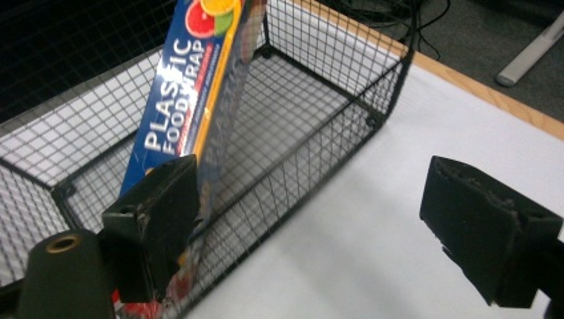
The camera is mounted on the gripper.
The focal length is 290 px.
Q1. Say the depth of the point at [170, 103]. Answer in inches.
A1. about 8.1 inches

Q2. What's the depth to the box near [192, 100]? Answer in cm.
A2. about 20.4 centimeters

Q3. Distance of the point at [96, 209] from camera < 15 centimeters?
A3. no

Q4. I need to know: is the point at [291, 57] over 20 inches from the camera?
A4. no

